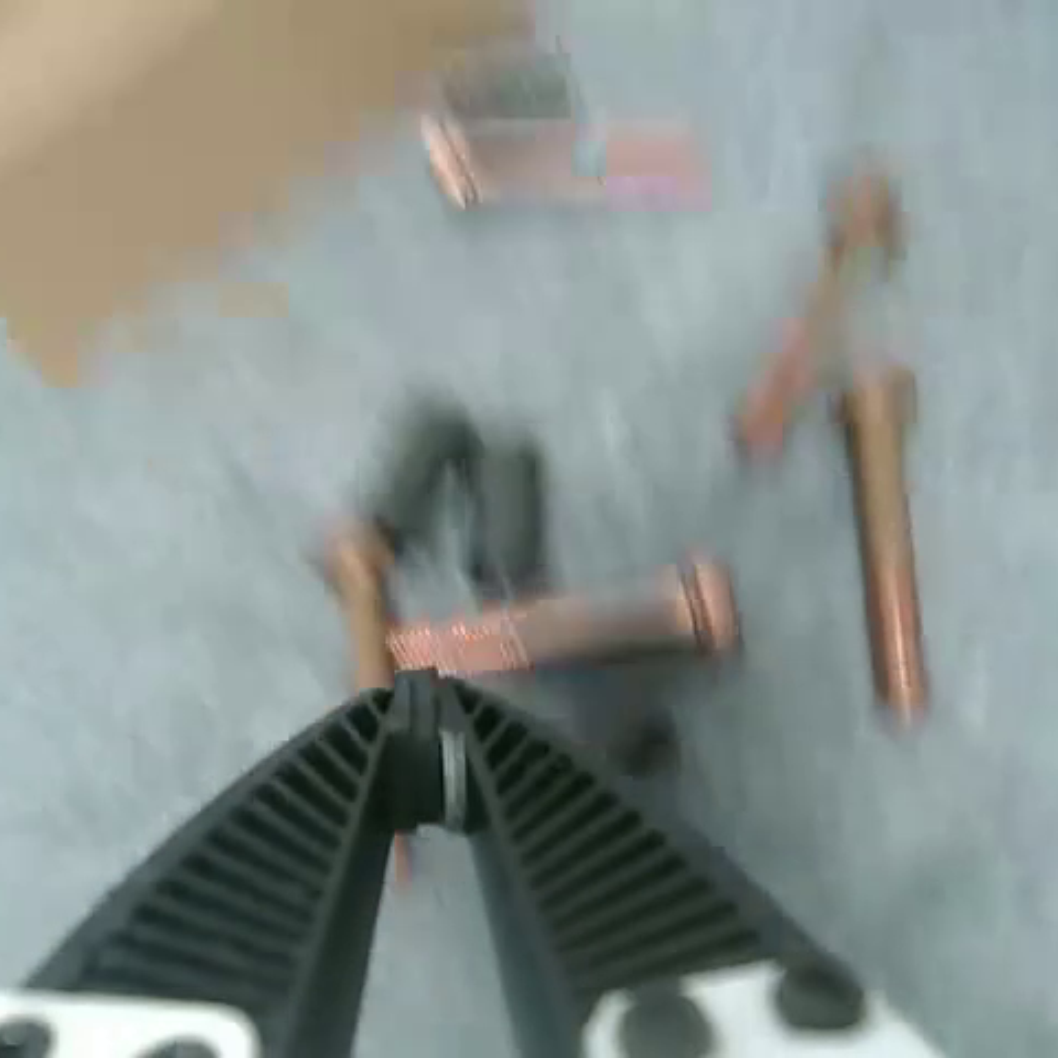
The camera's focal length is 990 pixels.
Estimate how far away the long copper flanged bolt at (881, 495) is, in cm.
21.5
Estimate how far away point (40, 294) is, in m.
0.26
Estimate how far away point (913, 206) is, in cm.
25.4
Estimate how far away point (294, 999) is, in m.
0.08
